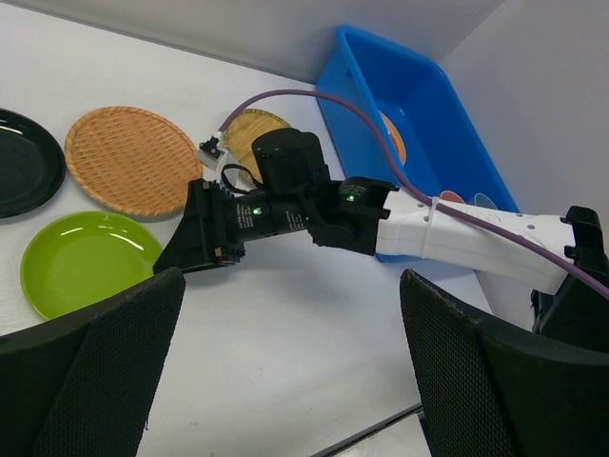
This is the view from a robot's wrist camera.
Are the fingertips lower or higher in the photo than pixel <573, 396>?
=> higher
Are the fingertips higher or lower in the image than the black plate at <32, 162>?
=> lower
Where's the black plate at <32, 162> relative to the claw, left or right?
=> left
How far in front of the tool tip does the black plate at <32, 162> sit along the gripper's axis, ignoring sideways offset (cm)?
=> approx. 26 centimeters
